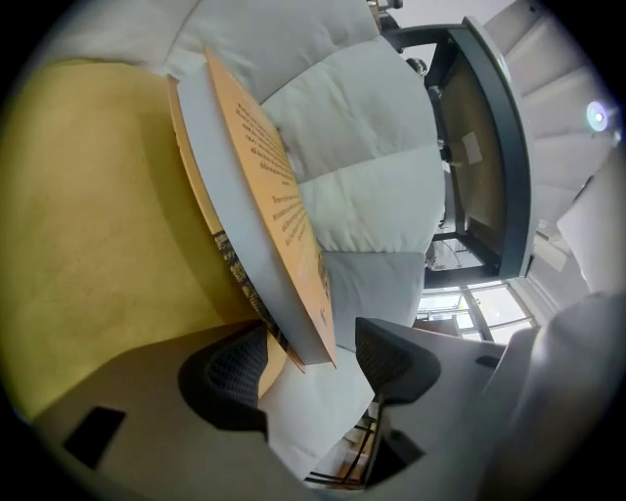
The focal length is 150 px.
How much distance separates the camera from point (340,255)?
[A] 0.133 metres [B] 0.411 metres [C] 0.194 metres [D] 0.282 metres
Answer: D
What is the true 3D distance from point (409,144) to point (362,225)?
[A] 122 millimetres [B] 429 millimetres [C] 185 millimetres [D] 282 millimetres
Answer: C
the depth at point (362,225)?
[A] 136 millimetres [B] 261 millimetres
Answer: B
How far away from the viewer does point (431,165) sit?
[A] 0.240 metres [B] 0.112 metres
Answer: A
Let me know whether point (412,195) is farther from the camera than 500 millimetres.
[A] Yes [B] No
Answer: B
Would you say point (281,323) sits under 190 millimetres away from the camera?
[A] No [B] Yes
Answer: B
